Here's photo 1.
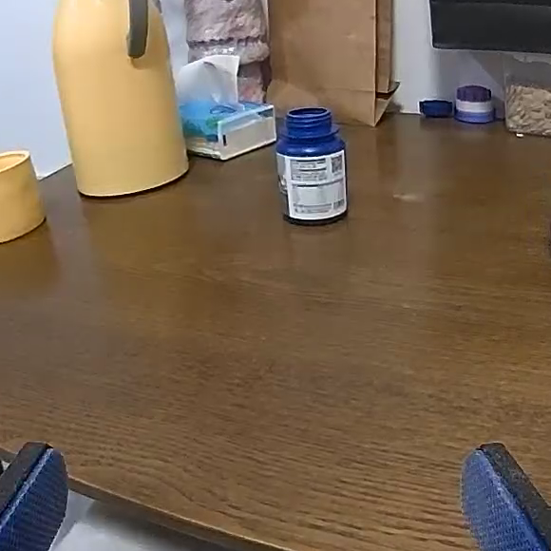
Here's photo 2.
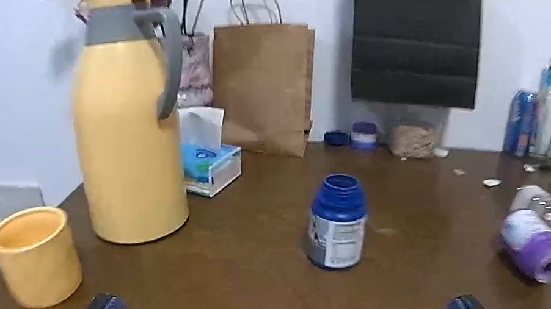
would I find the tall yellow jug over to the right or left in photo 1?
left
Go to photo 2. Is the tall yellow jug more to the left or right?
left
